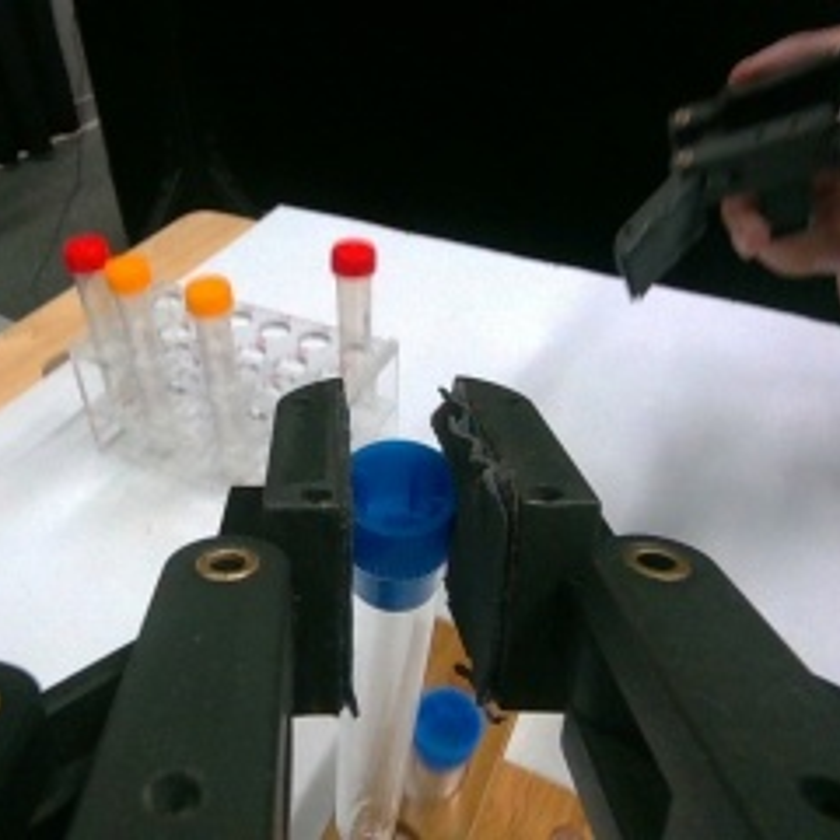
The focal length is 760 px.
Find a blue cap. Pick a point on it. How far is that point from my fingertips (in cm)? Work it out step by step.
Where the fingertips would meet: pixel (394, 464), depth: about 11.2 cm
Blue cap: pixel (453, 722), depth: about 17.7 cm
Ahead = object depth - fingertip depth = 17.7 - 11.2 = 6.5 cm
Right of the fingertips: about 2.0 cm
Down from the fingertips: about 6.4 cm
Distance = sqrt(ahead^2 + right^2 + down^2) = sqrt(6.5^2 + 2.0^2 + 6.4^2) = 9.3 cm
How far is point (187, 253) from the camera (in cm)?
65.4
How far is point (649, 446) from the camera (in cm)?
42.3
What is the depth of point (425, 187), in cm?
132.5
